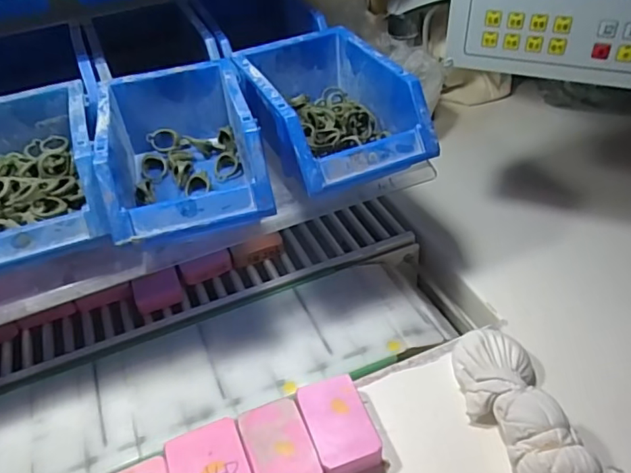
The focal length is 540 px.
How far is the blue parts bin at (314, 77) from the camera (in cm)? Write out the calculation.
Edges: (261, 131), (418, 78)
True size: about 15.0 cm
Size in the image = sqrt((418 - 261)^2 + (131 - 78)^2) = 166 px
Depth = focal length * true size / size in the image = 540 * 15.0 / 166 = 48.8 cm
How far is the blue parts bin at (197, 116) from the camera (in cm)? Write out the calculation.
Edges: (160, 70), (196, 234)
True size: about 14.3 cm
Size in the image = sqrt((196 - 160)^2 + (234 - 70)^2) = 168 px
Depth = focal length * true size / size in the image = 540 * 14.3 / 168 = 46.0 cm
